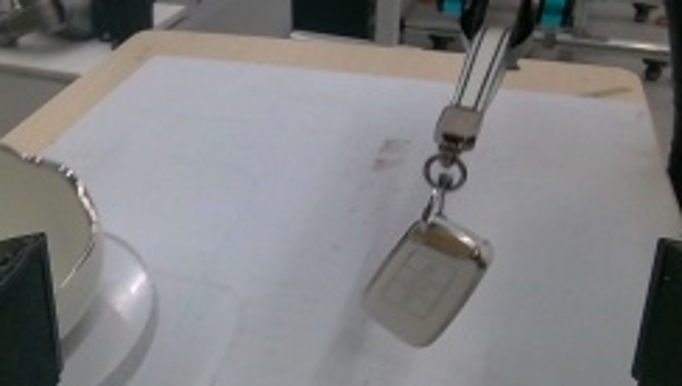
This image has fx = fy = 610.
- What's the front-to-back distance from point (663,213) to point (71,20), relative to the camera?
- 173.2 centimeters
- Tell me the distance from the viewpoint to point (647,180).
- 48.3 centimeters
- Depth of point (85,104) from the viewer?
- 60.8 centimeters
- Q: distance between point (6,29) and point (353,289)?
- 224.7 centimeters
